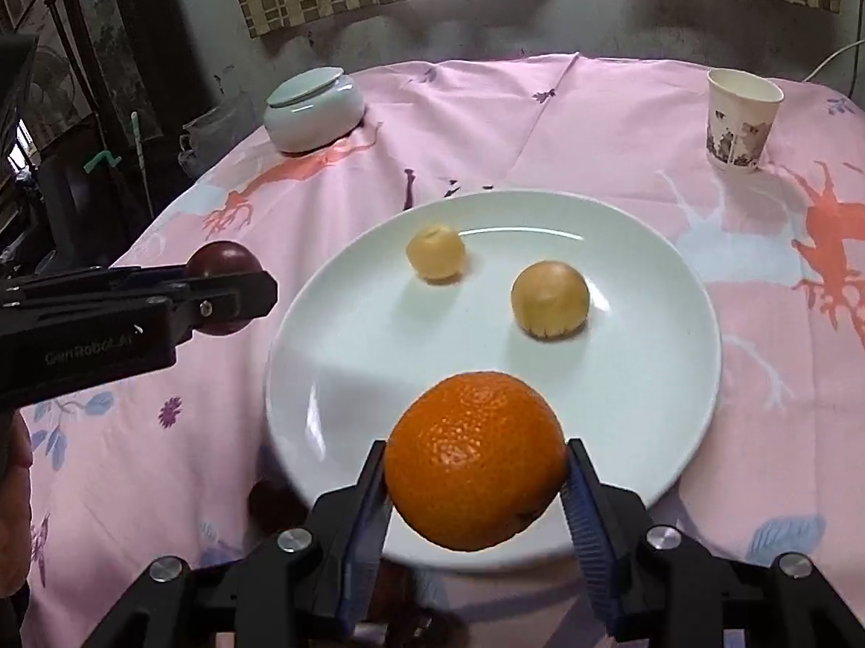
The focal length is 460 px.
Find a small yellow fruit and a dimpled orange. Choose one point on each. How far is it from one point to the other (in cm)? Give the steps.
Small yellow fruit: at (434, 251), depth ≈ 29.0 cm
Dimpled orange: at (476, 463), depth ≈ 9.8 cm
Gap in the image plane ≈ 8.7 cm
Depth gap = 29.0 - 9.8 = 19.2 cm
Total distance = √(gap in the image plane² + depth gap²) = √(8.7² + 19.2²) = 21.1 cm
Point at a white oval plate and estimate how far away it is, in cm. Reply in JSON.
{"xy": [368, 335], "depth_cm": 29.1}
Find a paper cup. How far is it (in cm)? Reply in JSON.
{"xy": [744, 103], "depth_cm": 29.3}
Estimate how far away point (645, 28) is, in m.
0.839
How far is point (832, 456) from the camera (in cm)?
18.1
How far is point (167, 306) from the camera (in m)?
0.101
